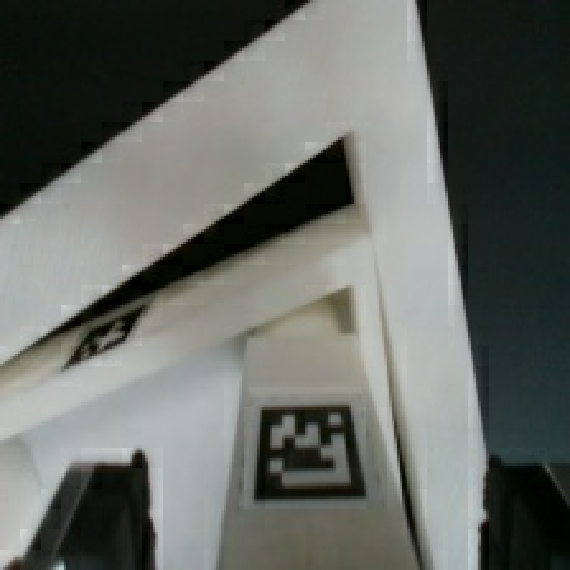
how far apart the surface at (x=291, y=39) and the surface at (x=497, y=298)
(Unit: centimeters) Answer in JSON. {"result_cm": 9.1}
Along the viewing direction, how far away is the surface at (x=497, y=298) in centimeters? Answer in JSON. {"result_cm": 14.1}
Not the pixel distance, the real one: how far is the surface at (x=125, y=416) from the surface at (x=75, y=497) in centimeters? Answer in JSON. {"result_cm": 7.2}
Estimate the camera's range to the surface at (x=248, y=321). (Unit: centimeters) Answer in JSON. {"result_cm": 11.3}
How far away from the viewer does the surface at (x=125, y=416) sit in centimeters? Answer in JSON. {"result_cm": 14.2}
